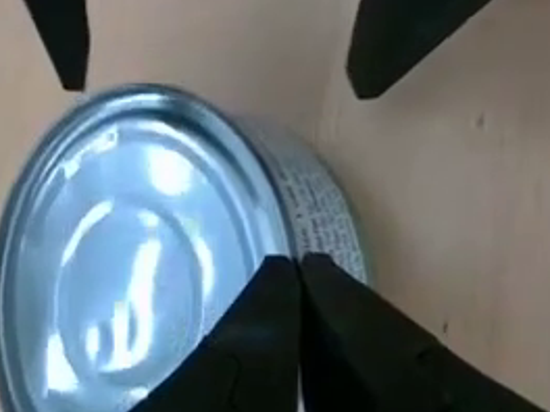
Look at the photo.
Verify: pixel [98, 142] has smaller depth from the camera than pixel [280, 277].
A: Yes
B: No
B
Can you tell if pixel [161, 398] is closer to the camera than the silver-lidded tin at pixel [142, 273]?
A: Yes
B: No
A
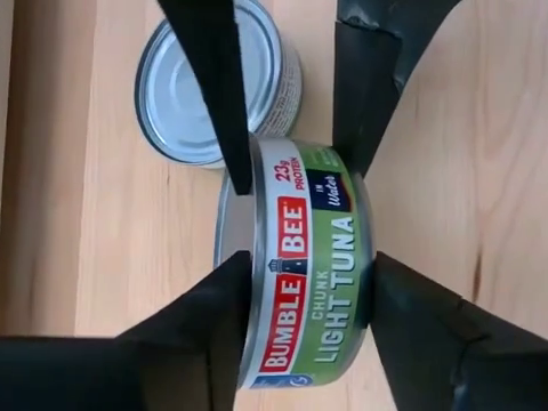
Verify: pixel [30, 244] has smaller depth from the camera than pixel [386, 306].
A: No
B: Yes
A
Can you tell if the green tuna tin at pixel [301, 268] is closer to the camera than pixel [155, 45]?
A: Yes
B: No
A
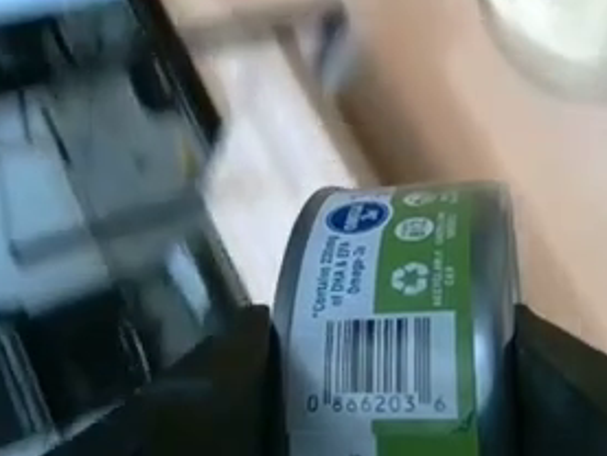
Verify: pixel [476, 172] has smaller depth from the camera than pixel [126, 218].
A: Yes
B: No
A
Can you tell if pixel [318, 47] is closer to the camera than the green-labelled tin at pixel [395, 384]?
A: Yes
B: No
B
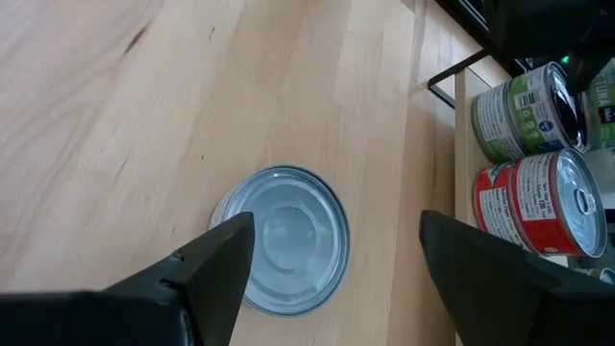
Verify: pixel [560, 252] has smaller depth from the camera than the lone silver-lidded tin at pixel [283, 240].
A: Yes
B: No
B
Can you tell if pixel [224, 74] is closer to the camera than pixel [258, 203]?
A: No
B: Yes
A
